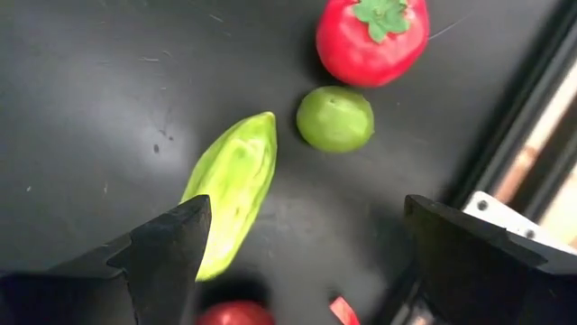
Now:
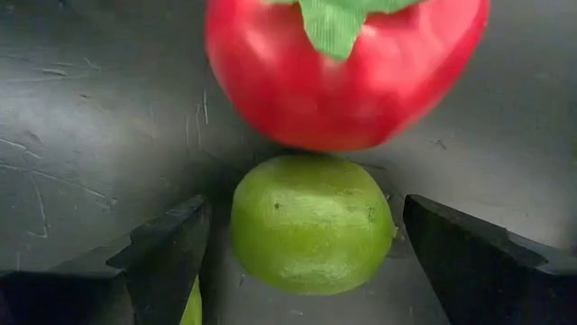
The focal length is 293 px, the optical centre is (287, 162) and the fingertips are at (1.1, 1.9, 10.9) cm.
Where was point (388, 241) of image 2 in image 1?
[370, 131]
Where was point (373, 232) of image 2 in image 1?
[366, 123]
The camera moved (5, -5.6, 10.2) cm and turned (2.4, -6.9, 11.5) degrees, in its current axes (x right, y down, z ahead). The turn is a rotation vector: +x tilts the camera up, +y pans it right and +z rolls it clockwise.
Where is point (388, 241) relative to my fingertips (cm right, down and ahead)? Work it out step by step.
Same point in image 1: (370, 131)
Lens distortion: small
With the camera's turn undone = (370, 131) rotated by (-2.4, 6.9, -11.5) degrees = (402, 122)
Parallax in y = 122 − 241 = -119 px
Pixels from centre = 122 − 162 = -40 px
Depth = (focal length × move down − pixels from centre × move ahead) ÷ parallax = (293 × (-5.6) − (-40) × 10.2) ÷ (-119) = (-1640.8 − (-408)) ÷ (-119) = -1232.8 ÷ (-119) = 10.4 cm
Right of the camera = (x − centre x) × depth ÷ focal length = (388 − 287) × 10.4 ÷ 293 = 3.6 cm
Down from the camera = (y − centre y) × depth ÷ focal length = (241 − 162) × 10.4 ÷ 293 = 2.8 cm
From the fingertips = (right, down, depth) − fingertips = (3.6, 2.8, 10.4) − (1.1, 1.9, 10.9) = (2.5, 0.9, -0.5) cm
If I closed now, would that point be between the fingertips? maybe
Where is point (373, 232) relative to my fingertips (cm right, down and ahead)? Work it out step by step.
Same point in image 1: (366, 123)
Lens distortion: small
With the camera's turn undone = (366, 123) rotated by (-2.4, 6.9, -11.5) degrees = (396, 115)
Parallax in y = 115 − 232 = -117 px
Pixels from centre = 115 − 162 = -47 px
Depth = (focal length × move down − pixels from centre × move ahead) ÷ parallax = (293 × (-5.6) − (-47) × 10.2) ÷ (-117) = (-1640.8 − (-479.4)) ÷ (-117) = -1161.4 ÷ (-117) = 9.9 cm
Right of the camera = (x − centre x) × depth ÷ focal length = (373 − 287) × 9.9 ÷ 293 = 2.9 cm
Down from the camera = (y − centre y) × depth ÷ focal length = (232 − 162) × 9.9 ÷ 293 = 2.4 cm
From the fingertips = (right, down, depth) − fingertips = (2.9, 2.4, 9.9) − (1.1, 1.9, 10.9) = (1.8, 0.5, -1.0) cm
If I closed now, would that point be between the fingertips? yes
